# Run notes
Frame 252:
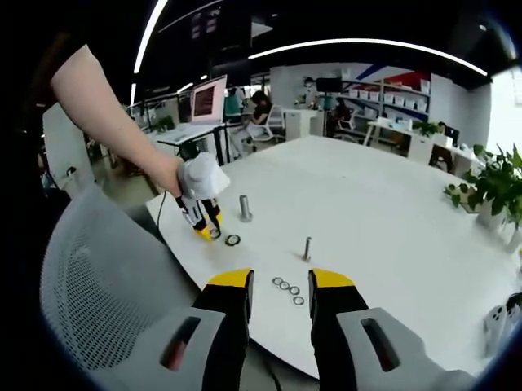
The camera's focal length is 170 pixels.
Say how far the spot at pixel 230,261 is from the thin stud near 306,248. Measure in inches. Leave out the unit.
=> 5.9
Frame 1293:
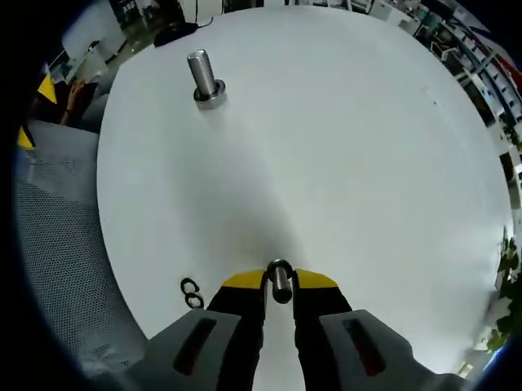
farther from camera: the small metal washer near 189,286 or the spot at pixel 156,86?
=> spot at pixel 156,86
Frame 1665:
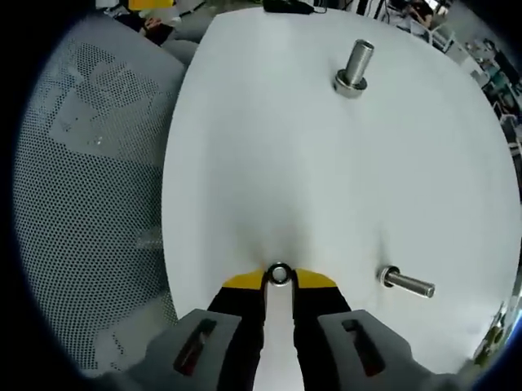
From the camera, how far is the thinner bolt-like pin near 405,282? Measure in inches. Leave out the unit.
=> 3.2
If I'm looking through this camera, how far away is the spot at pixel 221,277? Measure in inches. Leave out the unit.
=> 4.8
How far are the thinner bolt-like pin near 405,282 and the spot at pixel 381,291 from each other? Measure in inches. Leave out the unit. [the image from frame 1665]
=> 1.5
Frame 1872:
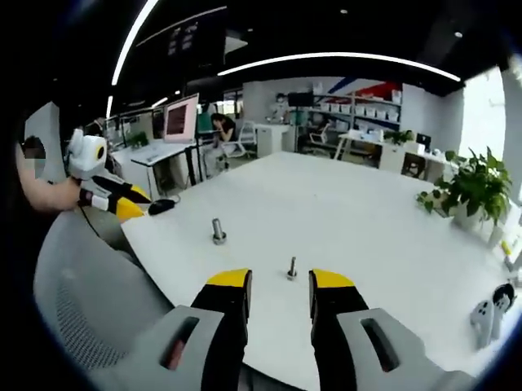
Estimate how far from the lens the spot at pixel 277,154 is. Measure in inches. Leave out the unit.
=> 48.5
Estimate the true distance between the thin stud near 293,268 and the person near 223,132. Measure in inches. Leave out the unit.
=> 99.4
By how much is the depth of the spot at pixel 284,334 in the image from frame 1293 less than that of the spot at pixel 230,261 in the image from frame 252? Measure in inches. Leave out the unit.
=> 7.9
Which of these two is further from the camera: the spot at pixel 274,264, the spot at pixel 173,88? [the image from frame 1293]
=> spot at pixel 173,88
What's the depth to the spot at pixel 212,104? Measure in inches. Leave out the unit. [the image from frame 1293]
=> 6.2
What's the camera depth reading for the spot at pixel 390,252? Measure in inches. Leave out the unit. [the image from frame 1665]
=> 4.7
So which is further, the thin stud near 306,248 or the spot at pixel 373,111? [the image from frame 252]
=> spot at pixel 373,111
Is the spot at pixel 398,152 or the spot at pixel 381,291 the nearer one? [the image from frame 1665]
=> spot at pixel 381,291
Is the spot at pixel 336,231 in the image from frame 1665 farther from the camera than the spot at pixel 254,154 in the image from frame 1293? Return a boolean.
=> false
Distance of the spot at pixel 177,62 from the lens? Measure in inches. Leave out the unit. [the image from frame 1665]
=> 6.5
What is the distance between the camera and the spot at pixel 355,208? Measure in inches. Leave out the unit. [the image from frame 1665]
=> 5.1
